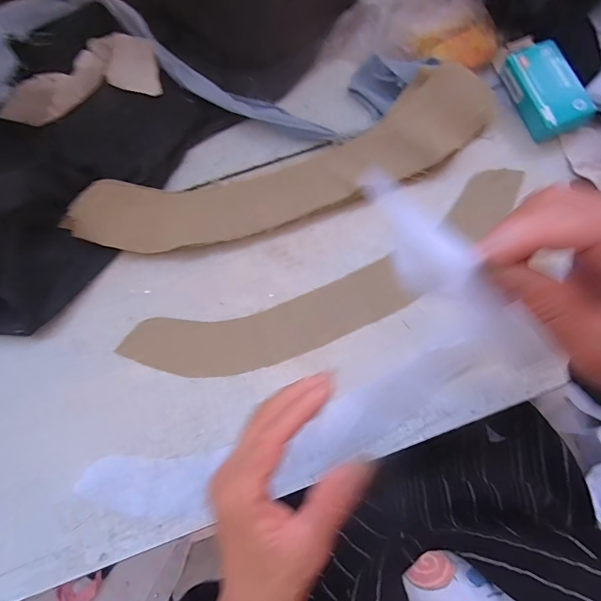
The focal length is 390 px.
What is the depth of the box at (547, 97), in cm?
44.5
